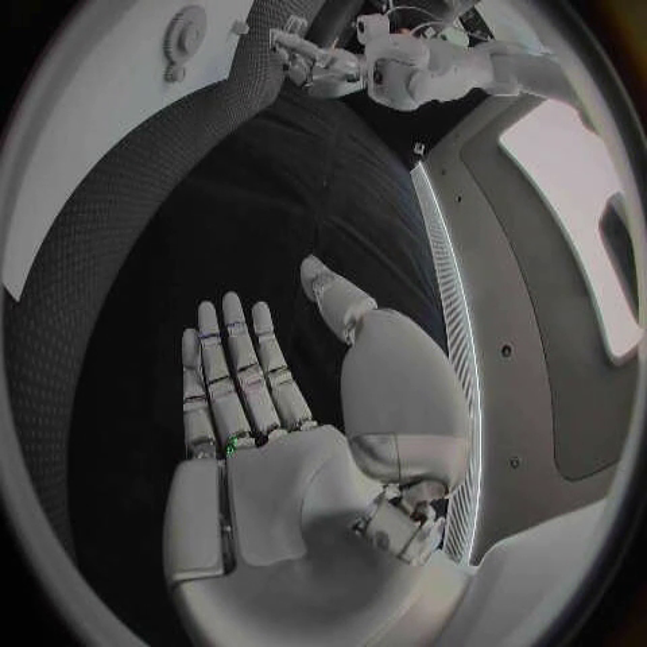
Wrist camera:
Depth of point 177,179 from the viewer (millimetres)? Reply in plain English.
The range from the camera to point 177,179 is 228 millimetres.
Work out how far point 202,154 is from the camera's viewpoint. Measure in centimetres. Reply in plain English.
Point 202,154 has a depth from the camera of 26.9 centimetres.
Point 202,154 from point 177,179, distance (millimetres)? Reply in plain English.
Going straight from point 202,154 to point 177,179 covers 86 millimetres.
